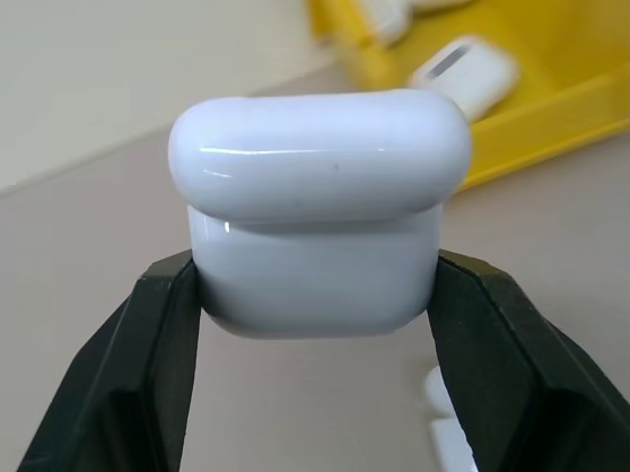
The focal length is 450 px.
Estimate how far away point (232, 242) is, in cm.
8.1
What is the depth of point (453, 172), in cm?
7.1
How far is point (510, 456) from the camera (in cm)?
6.5
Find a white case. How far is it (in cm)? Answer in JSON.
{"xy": [320, 223], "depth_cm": 8.0}
